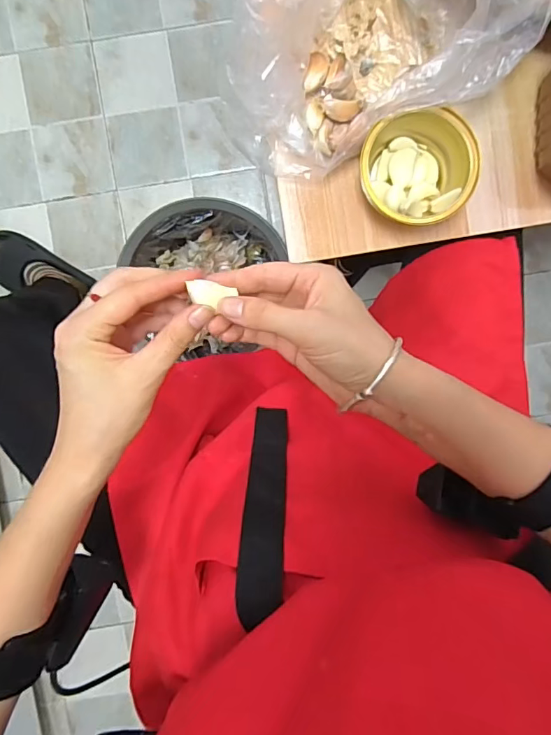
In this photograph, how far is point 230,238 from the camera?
0.769 metres

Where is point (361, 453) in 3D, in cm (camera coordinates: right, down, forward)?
(7.3, 7.1, 40.9)

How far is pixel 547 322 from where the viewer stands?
3.211 ft

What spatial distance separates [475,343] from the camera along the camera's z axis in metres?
0.438

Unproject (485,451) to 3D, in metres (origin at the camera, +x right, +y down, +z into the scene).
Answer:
(0.119, 0.046, 0.272)

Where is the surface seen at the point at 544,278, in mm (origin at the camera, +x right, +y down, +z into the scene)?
(559, -188, 957)

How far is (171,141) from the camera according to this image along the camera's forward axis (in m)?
0.914

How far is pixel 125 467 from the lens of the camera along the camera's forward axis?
481 mm

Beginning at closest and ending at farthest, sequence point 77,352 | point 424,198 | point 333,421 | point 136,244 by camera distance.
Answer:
point 77,352, point 424,198, point 333,421, point 136,244

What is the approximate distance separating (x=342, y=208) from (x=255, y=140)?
0.101 metres

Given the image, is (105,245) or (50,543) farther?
(105,245)

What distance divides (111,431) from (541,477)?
0.240 m

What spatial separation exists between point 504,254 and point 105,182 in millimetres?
797

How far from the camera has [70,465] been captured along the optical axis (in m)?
0.264

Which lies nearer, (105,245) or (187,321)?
(187,321)

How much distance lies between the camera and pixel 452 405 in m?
0.265

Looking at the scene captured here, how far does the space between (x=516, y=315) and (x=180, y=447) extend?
14.01 inches

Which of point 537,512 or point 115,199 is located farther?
point 115,199

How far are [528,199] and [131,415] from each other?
0.408m

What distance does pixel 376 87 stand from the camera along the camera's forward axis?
410mm

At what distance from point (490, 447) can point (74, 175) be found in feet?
3.115

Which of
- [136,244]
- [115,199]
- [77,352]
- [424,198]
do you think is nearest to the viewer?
[77,352]

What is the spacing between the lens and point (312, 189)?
42.6 centimetres
